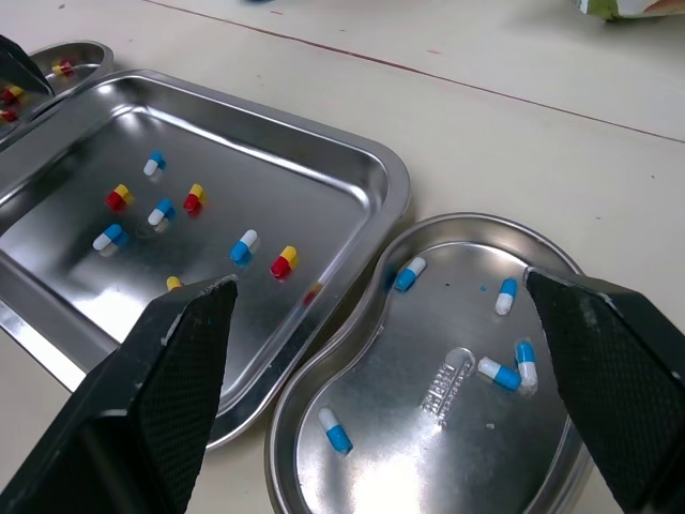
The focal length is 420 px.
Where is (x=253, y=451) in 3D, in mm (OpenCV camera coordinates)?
(-40, 87, 185)

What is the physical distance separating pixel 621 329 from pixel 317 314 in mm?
145

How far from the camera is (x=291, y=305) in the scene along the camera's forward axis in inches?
9.09

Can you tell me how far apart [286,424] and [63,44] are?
44.2 centimetres

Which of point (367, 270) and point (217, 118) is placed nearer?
point (367, 270)

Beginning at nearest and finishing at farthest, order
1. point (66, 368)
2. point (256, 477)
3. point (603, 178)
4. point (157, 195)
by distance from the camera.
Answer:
point (256, 477)
point (66, 368)
point (603, 178)
point (157, 195)

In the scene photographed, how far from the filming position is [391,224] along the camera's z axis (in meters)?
0.225

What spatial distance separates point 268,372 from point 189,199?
0.492ft

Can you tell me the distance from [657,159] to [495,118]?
0.334 ft

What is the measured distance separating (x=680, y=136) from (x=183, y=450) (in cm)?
32.5

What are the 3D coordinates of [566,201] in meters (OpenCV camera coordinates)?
(0.130, -0.032, 0.241)

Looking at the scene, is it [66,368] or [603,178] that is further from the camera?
[603,178]

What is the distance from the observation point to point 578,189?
24.5cm

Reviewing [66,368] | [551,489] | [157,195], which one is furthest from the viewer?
[157,195]

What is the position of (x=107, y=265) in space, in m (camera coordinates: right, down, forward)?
(-0.151, 0.005, 0.267)

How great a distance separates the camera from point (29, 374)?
226 mm

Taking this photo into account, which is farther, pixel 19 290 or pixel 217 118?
pixel 217 118

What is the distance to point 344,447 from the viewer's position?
178 mm

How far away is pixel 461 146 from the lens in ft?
0.915

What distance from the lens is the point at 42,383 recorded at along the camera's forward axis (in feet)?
0.727

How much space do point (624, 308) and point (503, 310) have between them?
14.0cm

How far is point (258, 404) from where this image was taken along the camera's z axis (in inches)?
6.96

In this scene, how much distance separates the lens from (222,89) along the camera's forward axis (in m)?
0.359
